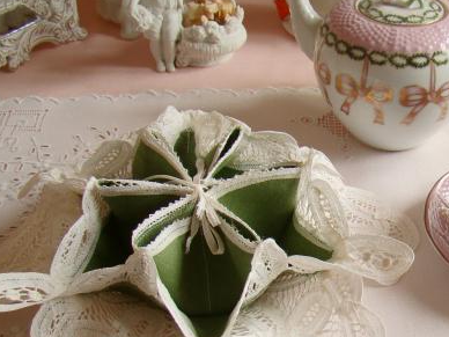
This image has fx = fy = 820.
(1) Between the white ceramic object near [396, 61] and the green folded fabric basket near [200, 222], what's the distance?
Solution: 20.0 centimetres
